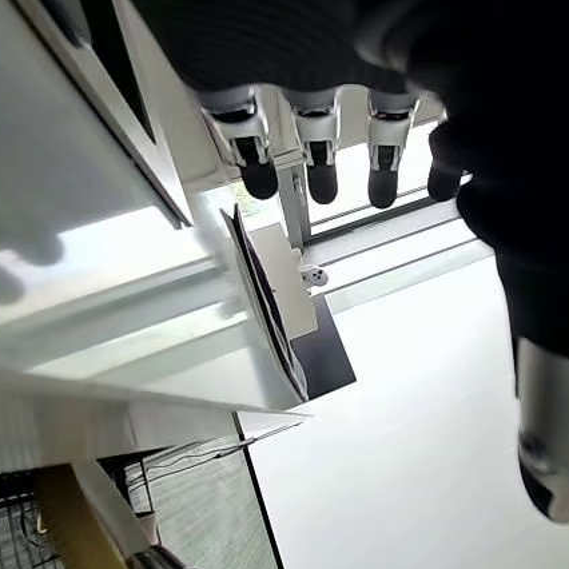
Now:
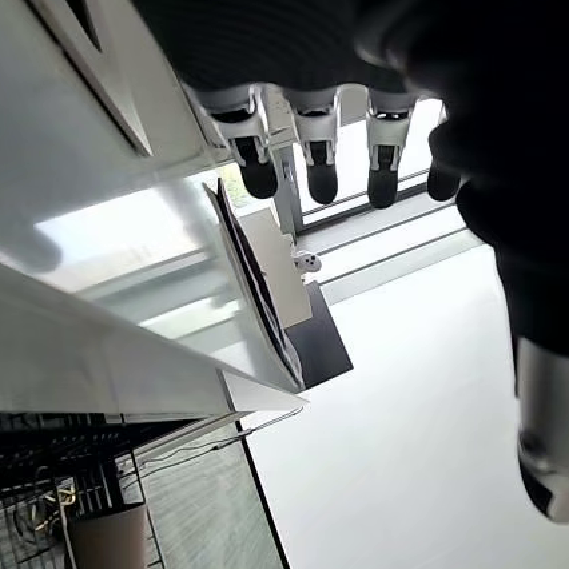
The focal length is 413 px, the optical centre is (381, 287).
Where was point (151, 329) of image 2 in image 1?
[200, 399]
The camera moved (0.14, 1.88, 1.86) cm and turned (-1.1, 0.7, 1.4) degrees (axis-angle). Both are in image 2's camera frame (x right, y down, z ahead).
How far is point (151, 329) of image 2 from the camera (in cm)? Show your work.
In image 1: (200, 399)
Lens distortion: small
With the camera's turn undone = (200, 399) rotated by (1.1, -0.7, -1.4) degrees = (198, 396)
Shift in y = 396 - 329 = 67 px
Pixels from centre = 396 - 287 = 109 px
Depth = (focal length * move down - pixels from centre * move ahead) / shift = (413 * 1.88 - 109 * 1.86) / 67 = (776.44 - 202.74) / 67 = 573.7 / 67 = 8.6 cm
